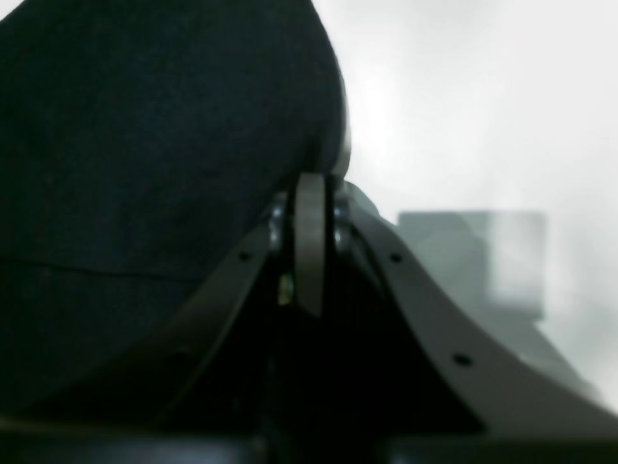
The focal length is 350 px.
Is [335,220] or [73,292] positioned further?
[73,292]

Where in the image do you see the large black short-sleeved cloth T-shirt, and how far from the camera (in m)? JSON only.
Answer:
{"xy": [131, 147], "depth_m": 0.145}

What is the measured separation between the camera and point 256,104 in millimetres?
127

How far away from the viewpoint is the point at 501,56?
10.2 cm

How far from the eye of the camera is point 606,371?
0.339ft

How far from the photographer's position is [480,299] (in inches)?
4.44

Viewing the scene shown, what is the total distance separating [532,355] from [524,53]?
9.2 centimetres

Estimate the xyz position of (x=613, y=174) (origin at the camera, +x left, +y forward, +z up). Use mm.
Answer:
(-87, 97, 16)

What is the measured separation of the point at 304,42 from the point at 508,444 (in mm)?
120

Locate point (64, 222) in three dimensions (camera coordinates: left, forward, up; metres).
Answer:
(0.109, 0.160, 0.005)

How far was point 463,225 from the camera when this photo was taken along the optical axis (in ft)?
0.366

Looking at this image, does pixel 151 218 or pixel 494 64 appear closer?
pixel 494 64

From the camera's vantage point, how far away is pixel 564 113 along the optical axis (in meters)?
0.099

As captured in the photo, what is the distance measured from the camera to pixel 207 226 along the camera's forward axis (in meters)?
0.140

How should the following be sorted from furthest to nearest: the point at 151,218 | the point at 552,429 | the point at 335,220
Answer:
the point at 151,218, the point at 335,220, the point at 552,429

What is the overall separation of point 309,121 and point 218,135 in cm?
3.7

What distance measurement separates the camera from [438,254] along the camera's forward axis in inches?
4.54

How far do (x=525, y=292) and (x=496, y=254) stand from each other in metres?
0.015
